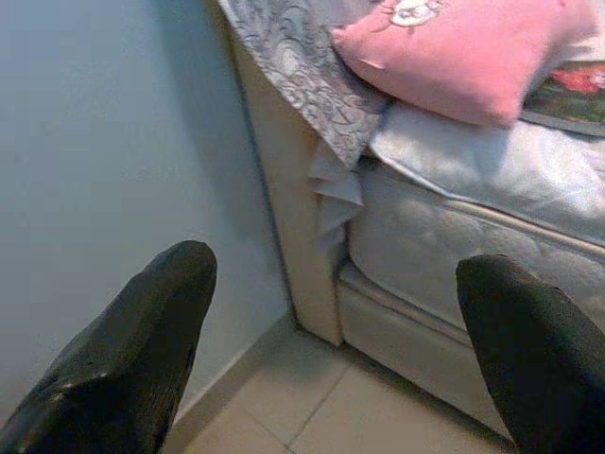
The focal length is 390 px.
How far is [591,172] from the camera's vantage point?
0.420 meters

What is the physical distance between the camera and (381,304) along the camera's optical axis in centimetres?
73.5

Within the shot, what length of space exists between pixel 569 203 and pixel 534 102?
15.6 cm

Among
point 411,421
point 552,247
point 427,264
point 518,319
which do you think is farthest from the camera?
point 411,421

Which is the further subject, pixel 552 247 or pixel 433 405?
pixel 433 405

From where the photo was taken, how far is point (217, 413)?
33.72 inches

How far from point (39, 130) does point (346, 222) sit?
0.461m

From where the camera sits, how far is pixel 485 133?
489 millimetres

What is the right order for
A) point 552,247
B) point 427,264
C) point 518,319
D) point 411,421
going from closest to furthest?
1. point 518,319
2. point 552,247
3. point 427,264
4. point 411,421

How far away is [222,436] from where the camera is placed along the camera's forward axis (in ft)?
2.688

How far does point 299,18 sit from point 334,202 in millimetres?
276

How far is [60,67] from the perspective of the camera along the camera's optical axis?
0.462 meters

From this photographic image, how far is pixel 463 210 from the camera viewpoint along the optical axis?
50.6 cm

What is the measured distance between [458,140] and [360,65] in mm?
166

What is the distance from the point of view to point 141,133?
0.561m

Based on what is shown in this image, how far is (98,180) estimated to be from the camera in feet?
1.768

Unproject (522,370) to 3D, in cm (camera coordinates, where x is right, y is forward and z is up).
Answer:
(4.1, 7.3, -2.7)

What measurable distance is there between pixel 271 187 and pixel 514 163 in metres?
0.398

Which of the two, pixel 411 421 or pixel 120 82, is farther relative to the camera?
pixel 411 421

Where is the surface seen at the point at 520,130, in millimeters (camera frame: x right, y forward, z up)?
(268, 476, 123)

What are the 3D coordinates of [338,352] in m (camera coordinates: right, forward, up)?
(0.079, 0.921, -0.296)

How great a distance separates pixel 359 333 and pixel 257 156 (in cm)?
43.9

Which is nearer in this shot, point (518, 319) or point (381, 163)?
point (518, 319)
